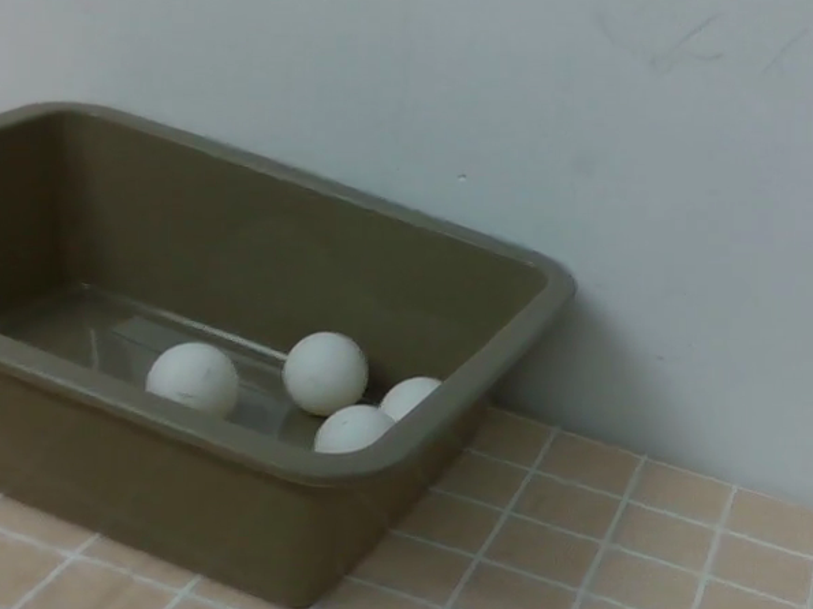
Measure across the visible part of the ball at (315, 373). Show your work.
Real size ≈ 3.9 cm
Edge pixels: (283, 373), (366, 373)
Size in the image = 366 - 283 = 83 px
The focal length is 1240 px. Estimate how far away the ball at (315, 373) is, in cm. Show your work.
Depth = focal length * real size / size in the image = 1240 * 3.9 / 83 = 58.3 cm
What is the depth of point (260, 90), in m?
0.615
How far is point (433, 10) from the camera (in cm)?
56.5
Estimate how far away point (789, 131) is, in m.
0.536
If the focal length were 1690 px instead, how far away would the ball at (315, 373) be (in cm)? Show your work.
Depth = focal length * real size / size in the image = 1690 * 3.9 / 83 = 79.4 cm
